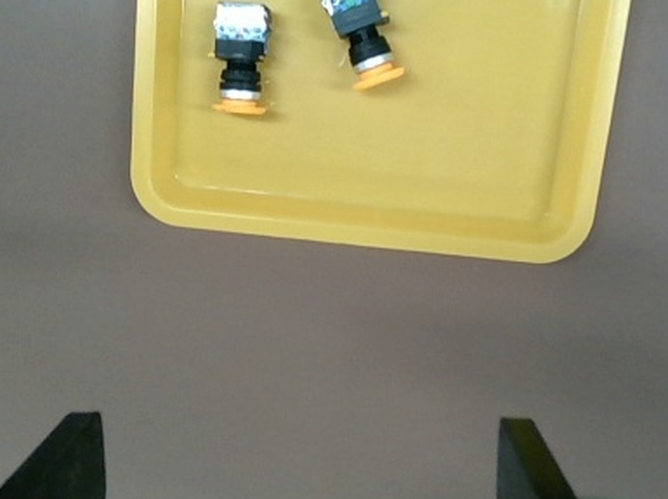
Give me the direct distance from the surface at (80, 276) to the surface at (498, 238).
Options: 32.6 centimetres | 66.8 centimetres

32.6 centimetres

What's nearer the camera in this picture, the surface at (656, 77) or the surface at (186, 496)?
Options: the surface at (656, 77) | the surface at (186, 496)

the surface at (656, 77)

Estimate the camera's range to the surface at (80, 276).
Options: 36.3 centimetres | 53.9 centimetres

53.9 centimetres

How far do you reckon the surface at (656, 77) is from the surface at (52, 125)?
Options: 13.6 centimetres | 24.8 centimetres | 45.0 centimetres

45.0 centimetres

